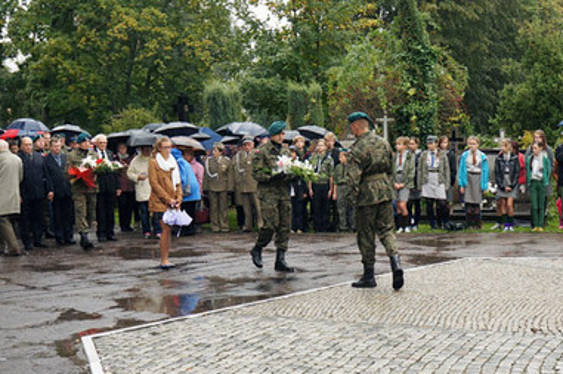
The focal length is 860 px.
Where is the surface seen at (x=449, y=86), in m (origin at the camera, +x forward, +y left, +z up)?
(36.13, -7.07, 4.22)

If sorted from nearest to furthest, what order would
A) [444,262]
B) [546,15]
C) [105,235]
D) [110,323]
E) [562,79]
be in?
[110,323] → [444,262] → [105,235] → [562,79] → [546,15]

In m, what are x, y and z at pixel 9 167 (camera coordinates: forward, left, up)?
(17.04, 5.14, 0.34)

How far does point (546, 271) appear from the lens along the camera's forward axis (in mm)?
12750

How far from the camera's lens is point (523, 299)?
10300 millimetres

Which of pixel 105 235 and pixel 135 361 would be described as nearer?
pixel 135 361

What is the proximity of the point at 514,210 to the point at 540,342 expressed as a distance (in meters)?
14.6

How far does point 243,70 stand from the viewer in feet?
125

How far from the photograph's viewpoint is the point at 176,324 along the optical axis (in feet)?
30.6

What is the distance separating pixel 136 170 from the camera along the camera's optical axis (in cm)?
1828

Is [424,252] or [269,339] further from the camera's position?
[424,252]

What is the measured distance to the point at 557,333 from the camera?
8249 mm

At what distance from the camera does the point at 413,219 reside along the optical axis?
20.9m

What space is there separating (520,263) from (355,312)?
5068mm

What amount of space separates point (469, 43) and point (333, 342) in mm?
42472

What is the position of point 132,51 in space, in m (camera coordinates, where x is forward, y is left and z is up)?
(43.00, 7.12, 6.50)

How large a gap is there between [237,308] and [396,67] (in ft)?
72.3

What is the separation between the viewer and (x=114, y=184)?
20.2 m

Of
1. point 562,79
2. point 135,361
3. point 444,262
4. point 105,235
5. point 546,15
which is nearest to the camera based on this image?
point 135,361

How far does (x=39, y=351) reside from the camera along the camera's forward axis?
27.4 feet

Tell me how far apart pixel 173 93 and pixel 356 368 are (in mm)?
38910

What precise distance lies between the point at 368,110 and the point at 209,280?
20002 millimetres

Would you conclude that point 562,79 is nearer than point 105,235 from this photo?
No
